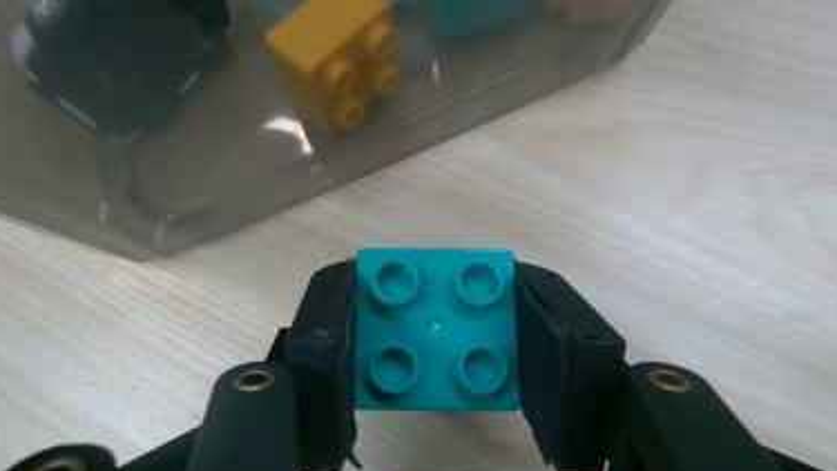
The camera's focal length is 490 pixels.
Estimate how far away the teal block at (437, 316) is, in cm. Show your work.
True size: about 2.7 cm
Endpoints: (437, 251), (437, 409)
Size in pixels = 409 - 251 = 158 px
Distance from the camera = focal length * true size / size in pixels = 490 * 2.7 / 158 = 8.4 cm
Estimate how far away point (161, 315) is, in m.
0.150
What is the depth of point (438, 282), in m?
0.085
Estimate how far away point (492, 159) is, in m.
0.155
